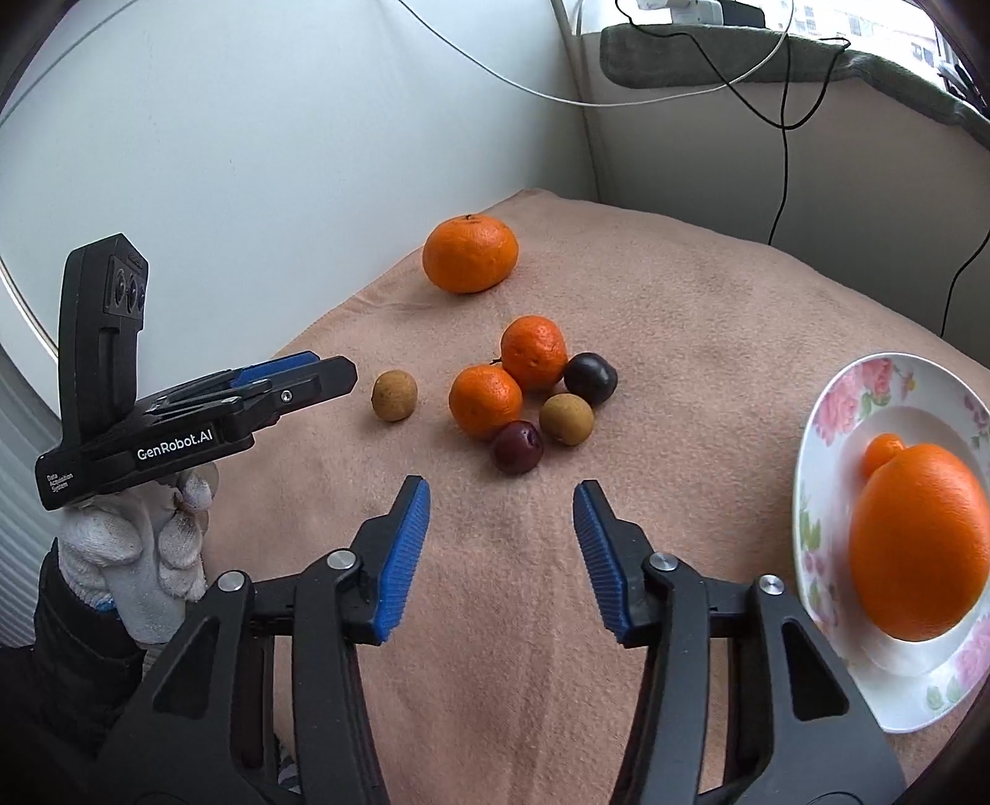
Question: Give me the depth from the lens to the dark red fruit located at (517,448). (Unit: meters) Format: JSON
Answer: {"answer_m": 0.168}

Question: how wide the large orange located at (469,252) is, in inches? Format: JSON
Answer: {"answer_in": 2.9}

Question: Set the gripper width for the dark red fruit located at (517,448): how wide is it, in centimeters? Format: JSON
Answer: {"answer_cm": 2.5}

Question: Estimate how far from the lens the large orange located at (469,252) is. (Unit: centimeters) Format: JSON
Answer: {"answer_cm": 25.8}

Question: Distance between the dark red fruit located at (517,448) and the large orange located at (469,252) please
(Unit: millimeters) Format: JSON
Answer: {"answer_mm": 155}

